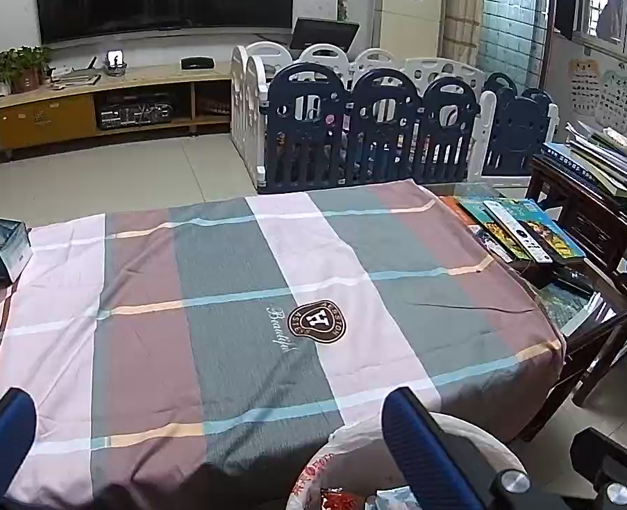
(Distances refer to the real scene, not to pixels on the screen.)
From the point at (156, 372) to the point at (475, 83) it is 3.04m.
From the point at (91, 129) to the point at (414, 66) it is 2.09m.
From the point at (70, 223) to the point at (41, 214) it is 1.20m.
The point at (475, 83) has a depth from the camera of 2.78m.
